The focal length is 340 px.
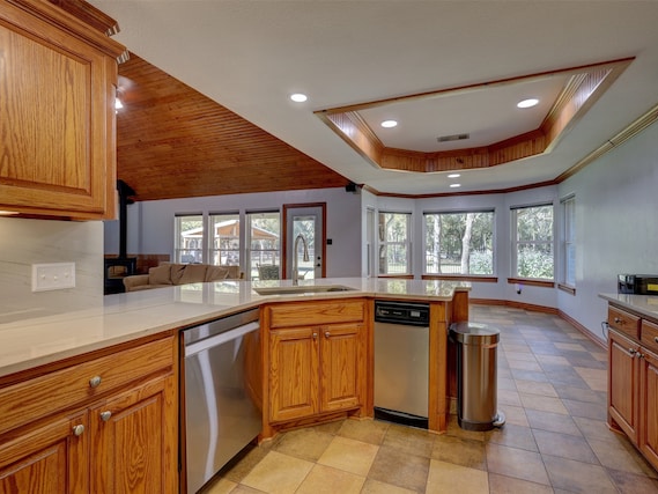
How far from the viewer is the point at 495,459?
189cm

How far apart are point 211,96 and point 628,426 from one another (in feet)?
10.9

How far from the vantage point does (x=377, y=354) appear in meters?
2.28

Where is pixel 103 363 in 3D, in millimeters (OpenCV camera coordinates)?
(-742, 385, 1122)

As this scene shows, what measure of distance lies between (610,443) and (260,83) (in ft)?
10.2

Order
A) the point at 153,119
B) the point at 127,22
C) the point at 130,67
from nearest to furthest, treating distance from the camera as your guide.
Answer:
1. the point at 127,22
2. the point at 130,67
3. the point at 153,119

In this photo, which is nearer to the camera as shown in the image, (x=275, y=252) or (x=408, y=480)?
(x=408, y=480)

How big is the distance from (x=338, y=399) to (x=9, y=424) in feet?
5.57

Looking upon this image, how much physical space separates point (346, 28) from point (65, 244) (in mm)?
1685

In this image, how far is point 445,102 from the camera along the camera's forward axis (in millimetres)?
3085

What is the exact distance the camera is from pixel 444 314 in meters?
2.15

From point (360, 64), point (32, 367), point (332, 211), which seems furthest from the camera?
point (332, 211)

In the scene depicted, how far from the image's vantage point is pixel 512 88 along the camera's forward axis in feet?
9.10

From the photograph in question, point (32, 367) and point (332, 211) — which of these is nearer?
point (32, 367)

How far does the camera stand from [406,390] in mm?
2227

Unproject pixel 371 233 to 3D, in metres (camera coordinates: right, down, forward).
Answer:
(0.83, -0.27, 6.53)

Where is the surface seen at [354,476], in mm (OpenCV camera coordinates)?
(133, 1188, 1755)

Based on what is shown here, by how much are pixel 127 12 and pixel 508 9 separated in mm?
1719

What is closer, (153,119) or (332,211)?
(153,119)

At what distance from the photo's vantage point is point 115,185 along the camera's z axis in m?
1.50

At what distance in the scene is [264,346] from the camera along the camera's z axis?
6.64 feet

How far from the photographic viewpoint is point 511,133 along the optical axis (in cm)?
395

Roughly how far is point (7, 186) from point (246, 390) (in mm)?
1365
